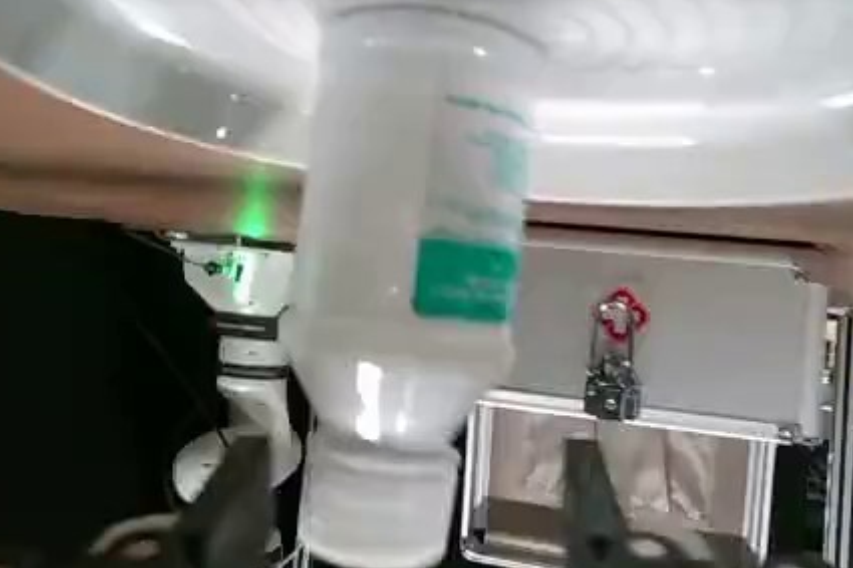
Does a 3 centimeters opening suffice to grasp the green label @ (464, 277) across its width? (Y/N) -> Y
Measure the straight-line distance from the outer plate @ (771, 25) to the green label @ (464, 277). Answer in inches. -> 2.7 inches
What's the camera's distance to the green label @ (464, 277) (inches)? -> 5.6 inches
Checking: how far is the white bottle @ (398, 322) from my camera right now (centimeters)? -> 13.9 centimeters
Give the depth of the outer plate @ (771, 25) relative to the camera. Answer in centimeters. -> 13.4 centimeters
